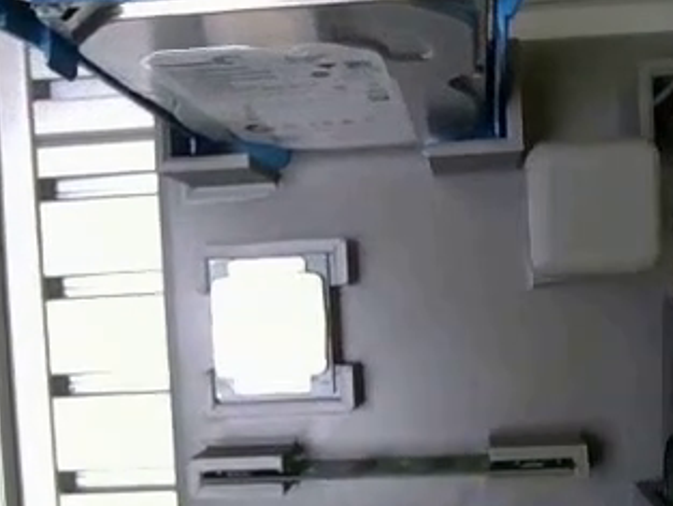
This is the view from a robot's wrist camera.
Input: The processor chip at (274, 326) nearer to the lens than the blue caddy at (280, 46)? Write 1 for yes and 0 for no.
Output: 0
